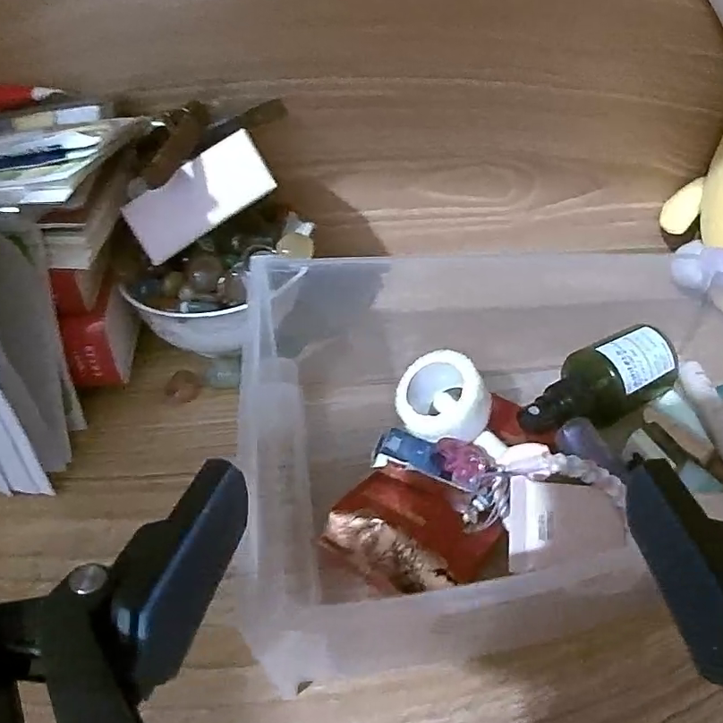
Is the dark green bottle at (x=618, y=373) more than 1.7 centimeters in width? Answer yes or no.
Answer: yes
Width across the white tape roll at (x=439, y=397), please. Give it in centimeters.
Answer: 4.0 centimeters
